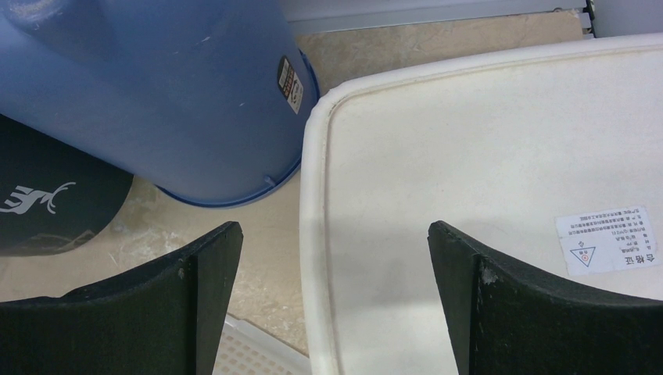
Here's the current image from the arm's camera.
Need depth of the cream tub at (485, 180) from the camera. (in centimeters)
18.7 cm.
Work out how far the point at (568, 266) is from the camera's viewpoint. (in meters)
0.176 m.
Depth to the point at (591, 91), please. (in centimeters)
19.1 cm.
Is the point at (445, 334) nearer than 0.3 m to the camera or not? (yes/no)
Yes.
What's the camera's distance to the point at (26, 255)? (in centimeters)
37.7 cm.
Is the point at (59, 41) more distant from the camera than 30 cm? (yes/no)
No.
